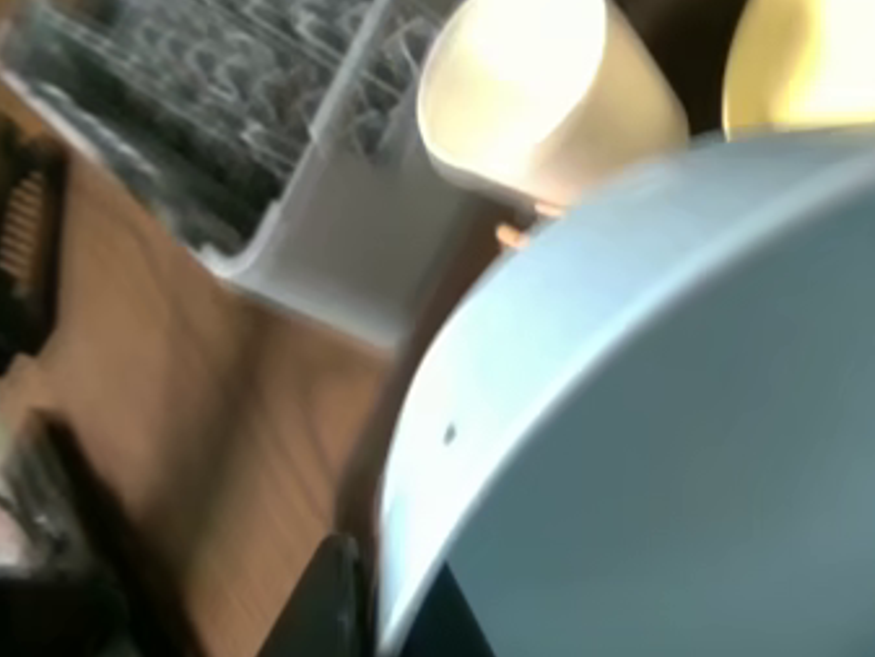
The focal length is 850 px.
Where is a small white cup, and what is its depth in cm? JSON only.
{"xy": [549, 107], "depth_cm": 27.3}
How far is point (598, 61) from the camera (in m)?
0.256
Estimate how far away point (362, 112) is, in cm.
33.3
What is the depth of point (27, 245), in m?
0.345
